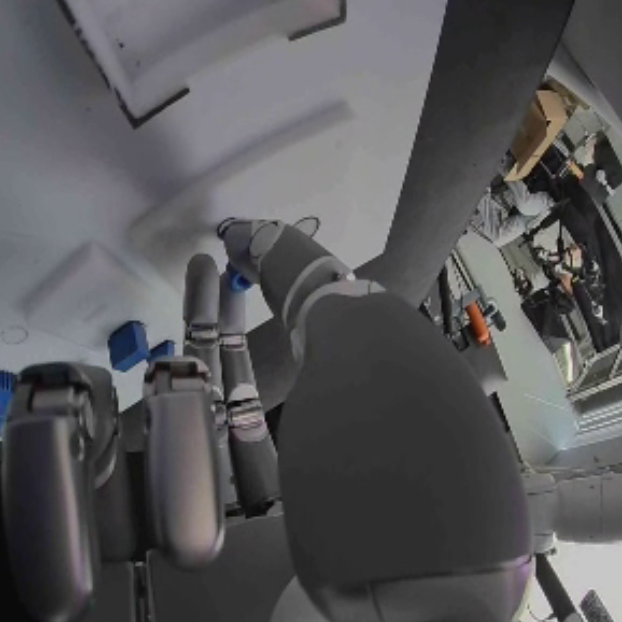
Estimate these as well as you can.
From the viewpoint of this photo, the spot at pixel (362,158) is 15.5 cm away.
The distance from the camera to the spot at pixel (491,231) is 235.2 cm.
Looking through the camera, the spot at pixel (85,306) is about 11.9 cm away.
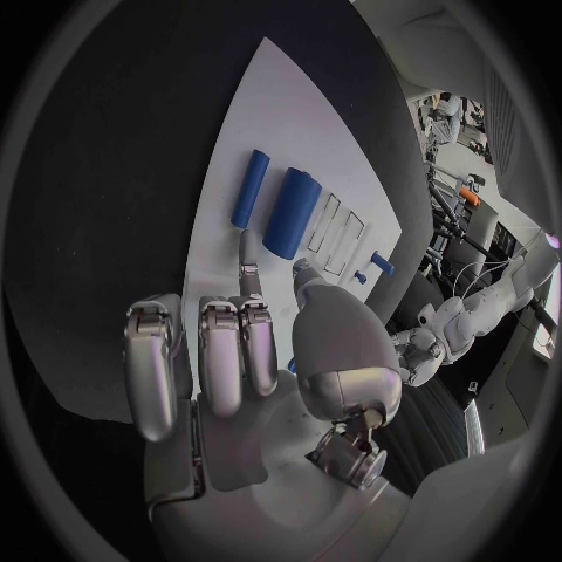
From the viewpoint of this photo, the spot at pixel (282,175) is 13.2 cm away.
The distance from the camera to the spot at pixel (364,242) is 22.8 cm.
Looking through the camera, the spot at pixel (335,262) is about 19.3 cm away.
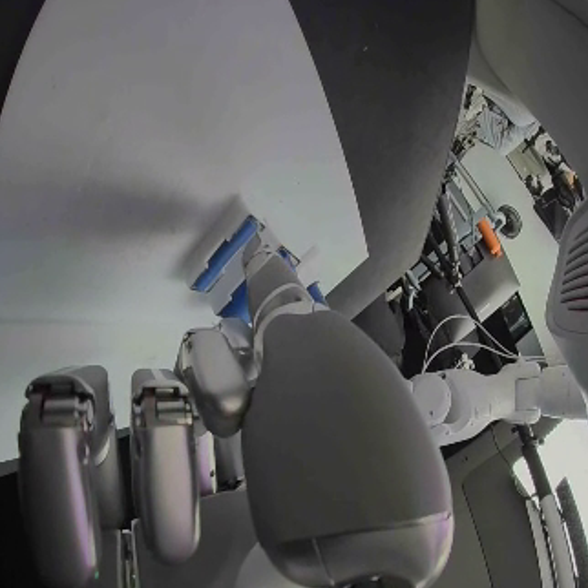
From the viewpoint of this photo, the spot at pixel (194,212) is 12.3 cm away.
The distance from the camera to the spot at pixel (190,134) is 9.3 cm.
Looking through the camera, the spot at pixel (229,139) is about 10.7 cm away.
